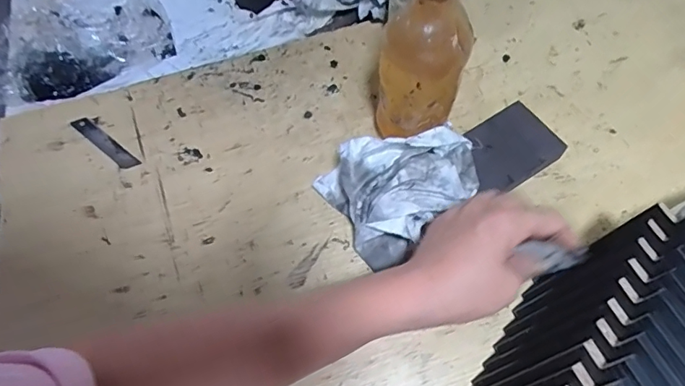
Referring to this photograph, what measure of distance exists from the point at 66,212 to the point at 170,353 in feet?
0.931

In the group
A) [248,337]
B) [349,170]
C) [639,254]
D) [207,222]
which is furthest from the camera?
[207,222]

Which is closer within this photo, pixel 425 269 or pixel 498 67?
pixel 425 269

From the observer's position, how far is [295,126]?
1.717 feet

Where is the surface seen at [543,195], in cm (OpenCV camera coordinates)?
(19.6, 0.2, 47.0)

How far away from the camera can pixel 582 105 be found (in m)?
0.513

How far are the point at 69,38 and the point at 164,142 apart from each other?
22.3 cm

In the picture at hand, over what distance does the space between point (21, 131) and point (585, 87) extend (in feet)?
2.064

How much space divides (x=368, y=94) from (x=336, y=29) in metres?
0.117

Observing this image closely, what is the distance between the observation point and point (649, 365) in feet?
0.979

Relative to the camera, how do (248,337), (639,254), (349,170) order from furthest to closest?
1. (349,170)
2. (639,254)
3. (248,337)

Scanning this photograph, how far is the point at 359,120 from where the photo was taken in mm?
522

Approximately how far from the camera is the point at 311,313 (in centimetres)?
30.3

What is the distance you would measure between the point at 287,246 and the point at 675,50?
0.482m

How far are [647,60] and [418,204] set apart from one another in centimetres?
33.9

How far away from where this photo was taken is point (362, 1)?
57.6 cm

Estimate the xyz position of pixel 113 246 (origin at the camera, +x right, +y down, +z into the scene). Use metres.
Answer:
(-0.225, 0.052, 0.472)

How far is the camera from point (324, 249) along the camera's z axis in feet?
1.504

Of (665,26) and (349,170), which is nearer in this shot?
(349,170)

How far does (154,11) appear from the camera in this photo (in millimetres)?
617

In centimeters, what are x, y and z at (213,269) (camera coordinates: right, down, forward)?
(-12.2, 7.2, 45.4)

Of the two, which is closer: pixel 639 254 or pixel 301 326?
pixel 301 326

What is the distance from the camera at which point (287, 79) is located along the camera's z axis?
21.54 inches
